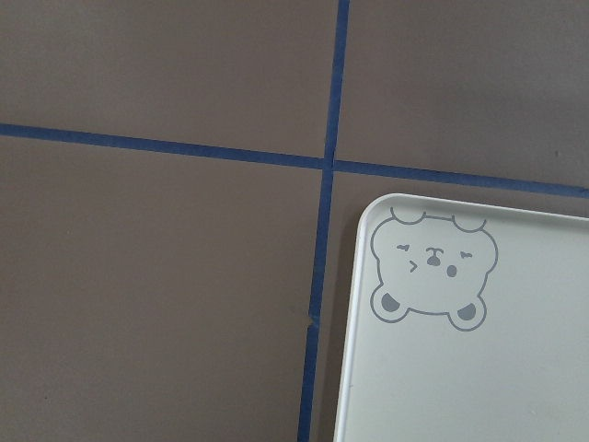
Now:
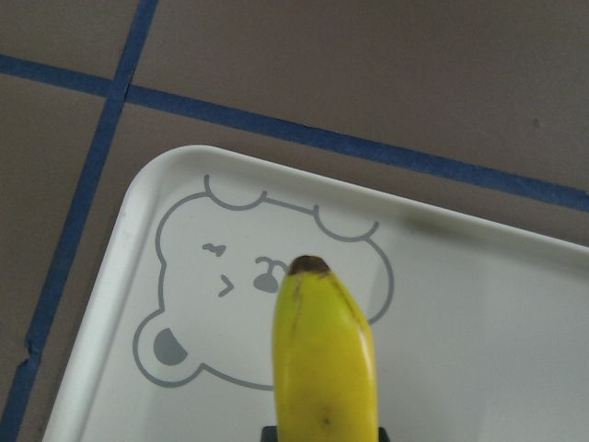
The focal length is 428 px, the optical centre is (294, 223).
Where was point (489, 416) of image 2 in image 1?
[550, 308]
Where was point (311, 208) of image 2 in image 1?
[450, 217]
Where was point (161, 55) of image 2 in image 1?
[349, 139]
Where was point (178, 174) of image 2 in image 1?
[376, 209]
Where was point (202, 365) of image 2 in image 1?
[408, 308]
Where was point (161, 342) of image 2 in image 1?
[385, 300]
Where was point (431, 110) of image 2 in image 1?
[503, 154]
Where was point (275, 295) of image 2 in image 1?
[439, 266]
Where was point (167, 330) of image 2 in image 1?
[387, 293]
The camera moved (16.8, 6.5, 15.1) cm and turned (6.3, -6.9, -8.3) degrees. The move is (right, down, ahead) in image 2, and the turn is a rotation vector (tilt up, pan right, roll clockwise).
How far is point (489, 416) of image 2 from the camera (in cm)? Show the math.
Same point in image 1: (550, 308)
Lens distortion: small
Without the rotation = (550, 308) rotated by (-6.3, 6.9, 8.3) degrees = (616, 413)
Disparity in x = 616 - 489 = 127 px
Pixels from centre = 616 - 294 = 322 px
Depth = (focal length × move right - pixels from centre × move ahead) / disparity = (428 × 16.8 - 322 × 15.1) / 127 = (7190.4 - 4862.2) / 127 = 2328.2 / 127 = 18.3 cm
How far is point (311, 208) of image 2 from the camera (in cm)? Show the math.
Same point in image 1: (450, 217)
Lens distortion: small
Without the rotation = (450, 217) rotated by (-6.3, 6.9, 8.3) degrees = (508, 293)
Disparity in x = 508 - 311 = 197 px
Pixels from centre = 508 - 294 = 214 px
Depth = (focal length × move right - pixels from centre × move ahead) / disparity = (428 × 16.8 - 214 × 15.1) / 197 = (7190.4 - 3231.4) / 197 = 3959 / 197 = 20.1 cm
